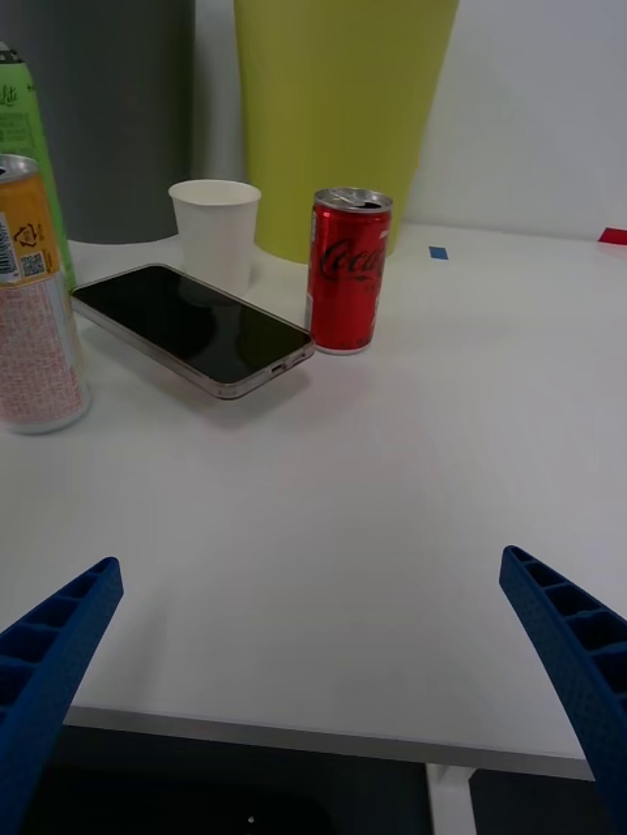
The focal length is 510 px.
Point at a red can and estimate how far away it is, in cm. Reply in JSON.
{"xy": [349, 272], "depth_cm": 33.5}
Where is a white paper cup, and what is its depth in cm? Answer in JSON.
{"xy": [216, 231], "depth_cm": 38.8}
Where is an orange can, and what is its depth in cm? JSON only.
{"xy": [33, 300], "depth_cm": 23.9}
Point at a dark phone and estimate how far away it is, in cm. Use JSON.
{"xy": [195, 326], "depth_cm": 31.5}
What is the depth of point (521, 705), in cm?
18.7
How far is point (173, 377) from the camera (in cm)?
33.7
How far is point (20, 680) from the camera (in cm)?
9.8
